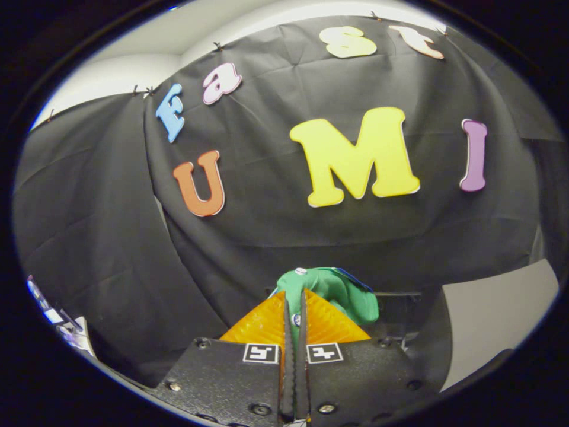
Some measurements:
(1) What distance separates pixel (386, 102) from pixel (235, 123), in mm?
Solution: Somewhere around 527 millimeters.
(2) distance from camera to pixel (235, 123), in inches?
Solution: That's 24.4 inches.
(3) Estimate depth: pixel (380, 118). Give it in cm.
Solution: Roughly 44.1 centimeters.
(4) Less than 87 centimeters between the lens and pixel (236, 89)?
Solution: yes
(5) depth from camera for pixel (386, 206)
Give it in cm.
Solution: Close to 53.9 centimeters.
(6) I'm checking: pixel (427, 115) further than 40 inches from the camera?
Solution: no
